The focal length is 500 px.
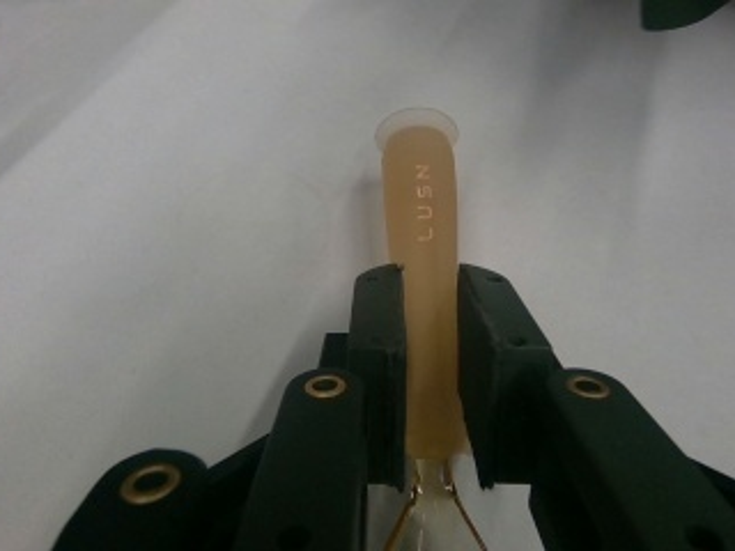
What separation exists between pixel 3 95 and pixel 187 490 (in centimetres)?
14.7

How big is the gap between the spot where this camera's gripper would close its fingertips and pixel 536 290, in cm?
3.3

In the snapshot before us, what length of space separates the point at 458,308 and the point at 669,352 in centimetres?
6.7

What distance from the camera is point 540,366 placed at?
0.069 meters

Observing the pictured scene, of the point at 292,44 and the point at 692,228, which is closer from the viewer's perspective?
the point at 692,228

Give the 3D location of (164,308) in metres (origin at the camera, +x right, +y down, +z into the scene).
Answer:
(-0.047, 0.008, 0.118)

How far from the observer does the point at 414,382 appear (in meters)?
0.084

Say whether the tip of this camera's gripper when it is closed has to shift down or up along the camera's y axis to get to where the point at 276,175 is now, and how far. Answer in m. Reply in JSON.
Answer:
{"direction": "up", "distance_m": 0.035}

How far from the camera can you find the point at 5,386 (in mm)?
107

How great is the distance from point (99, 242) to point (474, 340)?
0.320ft

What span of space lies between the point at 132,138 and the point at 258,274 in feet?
0.191

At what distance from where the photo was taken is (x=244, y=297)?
120 millimetres

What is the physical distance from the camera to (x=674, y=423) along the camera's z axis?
0.112 metres

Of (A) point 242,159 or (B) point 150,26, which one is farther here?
(B) point 150,26

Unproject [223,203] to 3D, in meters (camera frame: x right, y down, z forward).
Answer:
(-0.038, -0.019, 0.134)

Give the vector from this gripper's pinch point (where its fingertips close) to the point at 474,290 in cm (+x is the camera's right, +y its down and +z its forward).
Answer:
(0.5, -0.5, -2.8)

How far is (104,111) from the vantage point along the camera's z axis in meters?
0.147

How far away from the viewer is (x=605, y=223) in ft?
0.453

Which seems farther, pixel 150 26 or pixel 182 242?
pixel 150 26

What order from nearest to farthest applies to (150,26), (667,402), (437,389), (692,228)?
1. (437,389)
2. (667,402)
3. (692,228)
4. (150,26)

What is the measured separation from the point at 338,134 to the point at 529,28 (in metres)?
0.090

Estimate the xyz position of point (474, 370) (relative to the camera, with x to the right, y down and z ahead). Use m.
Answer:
(0.017, 0.015, 0.077)

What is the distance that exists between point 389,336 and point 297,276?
5.4 centimetres

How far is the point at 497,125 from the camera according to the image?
15.5 cm

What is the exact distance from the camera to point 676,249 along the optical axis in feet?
0.444

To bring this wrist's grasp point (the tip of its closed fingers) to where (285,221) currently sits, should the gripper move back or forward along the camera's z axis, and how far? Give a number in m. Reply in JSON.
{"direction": "forward", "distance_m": 0.019}

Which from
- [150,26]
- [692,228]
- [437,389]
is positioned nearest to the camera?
[437,389]
